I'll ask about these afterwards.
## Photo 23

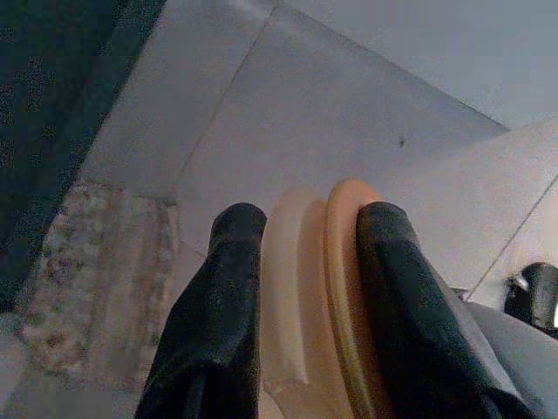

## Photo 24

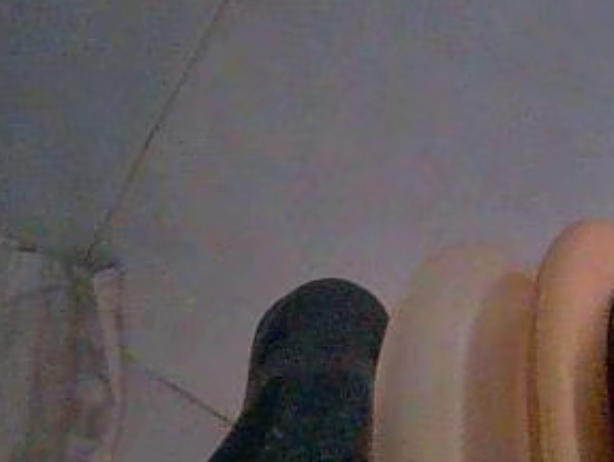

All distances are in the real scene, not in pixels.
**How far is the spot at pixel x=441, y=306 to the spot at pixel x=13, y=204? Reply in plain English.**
Around 685 millimetres, point to point.

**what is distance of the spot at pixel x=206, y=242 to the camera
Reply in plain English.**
That's 700 millimetres.

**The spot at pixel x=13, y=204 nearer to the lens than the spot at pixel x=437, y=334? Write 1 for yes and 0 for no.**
0

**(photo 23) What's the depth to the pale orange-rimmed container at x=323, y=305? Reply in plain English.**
It's 71 millimetres away.

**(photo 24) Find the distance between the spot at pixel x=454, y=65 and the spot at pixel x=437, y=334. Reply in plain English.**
Roughly 589 millimetres in a straight line.

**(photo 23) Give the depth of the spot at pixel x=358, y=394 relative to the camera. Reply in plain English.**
About 62 millimetres from the camera.

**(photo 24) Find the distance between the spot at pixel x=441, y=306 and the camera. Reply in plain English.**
Somewhere near 89 millimetres.

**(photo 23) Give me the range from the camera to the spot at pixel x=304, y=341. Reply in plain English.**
It's about 66 millimetres away.

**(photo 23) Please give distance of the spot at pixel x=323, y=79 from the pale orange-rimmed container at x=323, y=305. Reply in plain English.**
My estimate is 634 millimetres.

